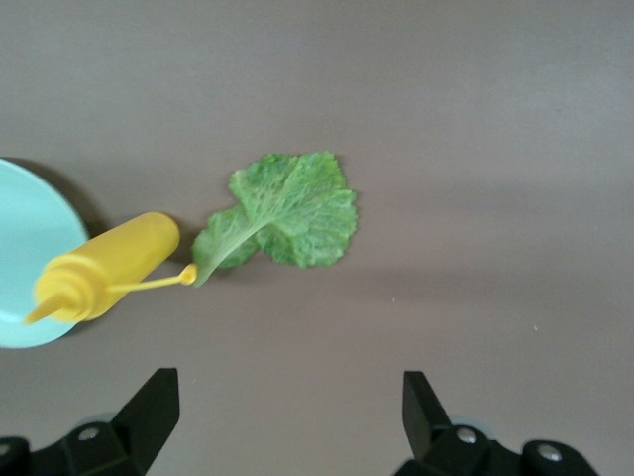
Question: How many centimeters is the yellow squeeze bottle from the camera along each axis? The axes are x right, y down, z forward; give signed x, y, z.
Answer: (-14.8, 2.6, 24.2)

